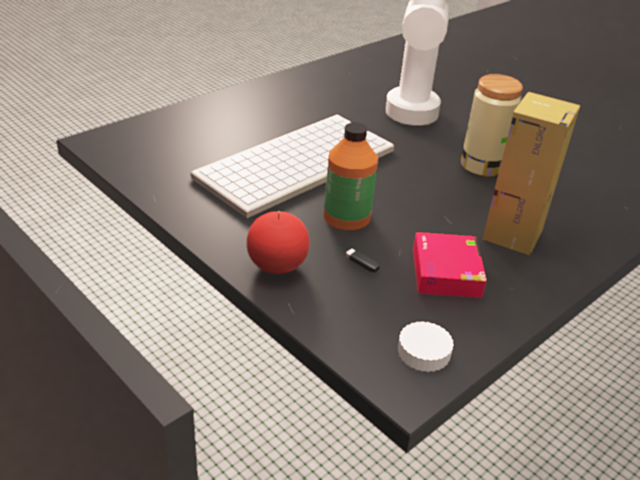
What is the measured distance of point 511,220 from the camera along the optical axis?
3.092ft

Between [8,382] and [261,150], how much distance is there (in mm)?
529

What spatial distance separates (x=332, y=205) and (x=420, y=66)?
35.9 cm

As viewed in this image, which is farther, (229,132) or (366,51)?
(366,51)

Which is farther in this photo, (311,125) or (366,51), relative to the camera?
(366,51)

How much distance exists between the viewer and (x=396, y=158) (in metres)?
1.142

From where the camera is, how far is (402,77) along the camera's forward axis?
1220 mm

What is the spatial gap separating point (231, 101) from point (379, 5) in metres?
3.219

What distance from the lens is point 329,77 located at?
4.510ft

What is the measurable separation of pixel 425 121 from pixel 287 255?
48.9 centimetres

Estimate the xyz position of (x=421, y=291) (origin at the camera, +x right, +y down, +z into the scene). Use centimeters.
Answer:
(12.4, 6.3, 87.8)

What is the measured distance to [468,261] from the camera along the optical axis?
2.927 feet

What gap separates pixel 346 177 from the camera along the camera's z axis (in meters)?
0.930

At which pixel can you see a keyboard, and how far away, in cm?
[278,167], 106.5 cm

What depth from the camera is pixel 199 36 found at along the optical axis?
3.681m

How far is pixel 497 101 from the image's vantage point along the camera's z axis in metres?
1.037

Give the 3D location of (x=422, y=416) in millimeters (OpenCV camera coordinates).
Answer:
(104, 178, 728)

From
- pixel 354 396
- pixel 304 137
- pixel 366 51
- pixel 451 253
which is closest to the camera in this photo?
pixel 354 396
